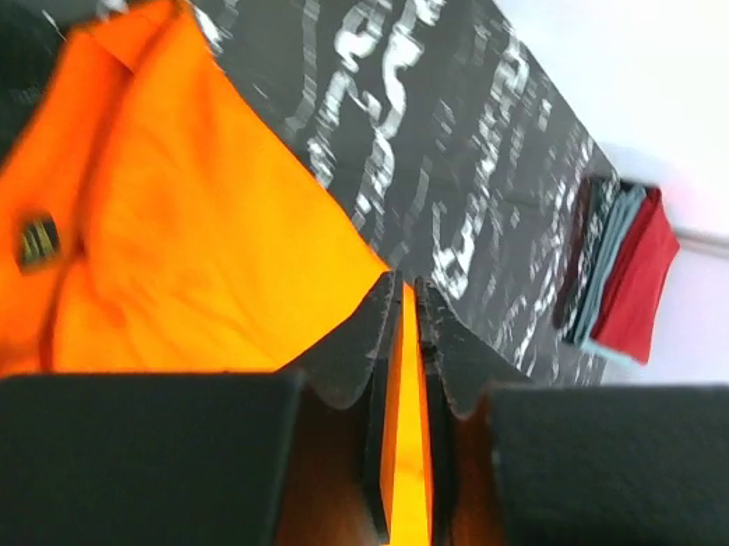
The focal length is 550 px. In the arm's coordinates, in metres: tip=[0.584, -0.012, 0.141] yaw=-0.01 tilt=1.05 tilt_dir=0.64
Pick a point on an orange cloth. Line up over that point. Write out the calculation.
Orange cloth: at (210, 259)
Spot straight below the gripper: (179, 211)
Error right in the picture ~ 0.010 m
Error up in the picture ~ -0.023 m
Picture right, in the arm's axes = (cos(yaw), sin(yaw)) = (cos(-0.01), sin(-0.01)) = (1.000, -0.010)
Picture up, in the arm's axes = (-sin(yaw), cos(yaw)) = (0.010, 1.000)
Move = error right * picture right + error up * picture up = 0.010 * (1.000, -0.010) + (-0.023) * (0.010, 1.000) = (0.010, -0.023) m
Goal = tip + move = (0.584, -0.012) + (0.010, -0.023) = (0.594, -0.035) m
Length of the move = sqrt(0.010**2 + (-0.023)**2) = 0.025 m
Already lined up (within 0.02 m)? 0.025 >= 0.02, so no
